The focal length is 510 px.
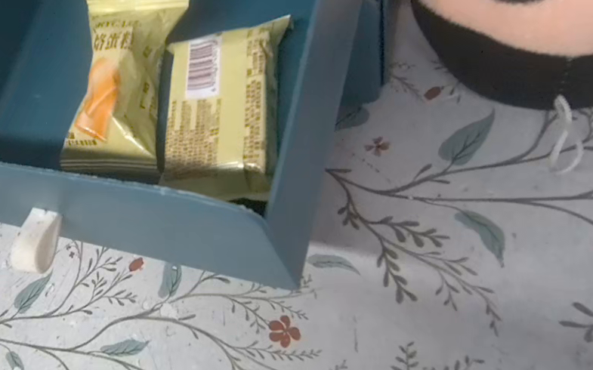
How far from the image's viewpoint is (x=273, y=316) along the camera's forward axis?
25.7 cm

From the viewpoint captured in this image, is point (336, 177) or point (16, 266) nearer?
point (16, 266)

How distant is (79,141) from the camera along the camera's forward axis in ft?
0.655

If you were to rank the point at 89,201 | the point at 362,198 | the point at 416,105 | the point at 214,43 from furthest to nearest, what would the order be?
the point at 416,105 > the point at 362,198 > the point at 214,43 > the point at 89,201

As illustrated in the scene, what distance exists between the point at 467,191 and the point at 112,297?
0.612 ft

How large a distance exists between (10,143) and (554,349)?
0.256 metres

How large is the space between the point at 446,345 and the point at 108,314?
16.6 cm

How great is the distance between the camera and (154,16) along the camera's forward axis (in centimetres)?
22.0

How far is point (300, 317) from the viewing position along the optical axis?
25.5 centimetres

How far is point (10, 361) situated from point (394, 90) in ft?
0.860

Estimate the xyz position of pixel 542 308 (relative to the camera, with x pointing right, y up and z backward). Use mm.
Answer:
(93, -48, -245)

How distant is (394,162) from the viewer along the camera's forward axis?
287mm

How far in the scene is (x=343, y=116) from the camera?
304mm

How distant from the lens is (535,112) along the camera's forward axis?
0.287 metres

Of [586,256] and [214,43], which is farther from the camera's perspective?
[586,256]

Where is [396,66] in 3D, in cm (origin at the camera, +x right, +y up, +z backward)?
(4.9, 6.0, -31.4)

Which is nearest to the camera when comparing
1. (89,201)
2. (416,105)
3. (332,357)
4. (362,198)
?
(89,201)

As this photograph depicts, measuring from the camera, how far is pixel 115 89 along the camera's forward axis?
7.79 inches

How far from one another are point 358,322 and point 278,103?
0.103m

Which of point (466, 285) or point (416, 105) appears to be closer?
point (466, 285)

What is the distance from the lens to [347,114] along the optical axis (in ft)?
0.999

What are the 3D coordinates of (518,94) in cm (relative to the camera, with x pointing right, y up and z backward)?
(8.9, 3.5, -26.3)

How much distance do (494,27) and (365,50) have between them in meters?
0.052
